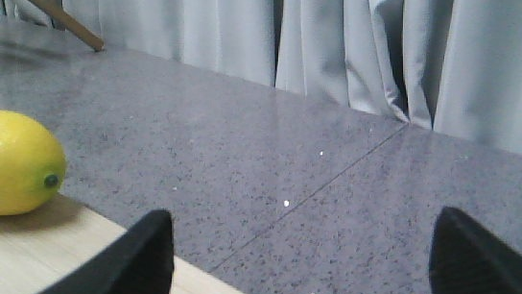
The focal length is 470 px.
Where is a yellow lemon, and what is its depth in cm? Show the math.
Pixel: (25, 160)
Edge pixels: (33, 118), (33, 209)
Size in pixels = 209 - 118 = 91 px
True size ~ 5.7 cm
Depth = focal length * true size / size in pixels = 470 * 5.7 / 91 = 29.4 cm
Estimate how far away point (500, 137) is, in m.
0.514
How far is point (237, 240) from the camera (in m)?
0.326
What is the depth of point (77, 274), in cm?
8.3
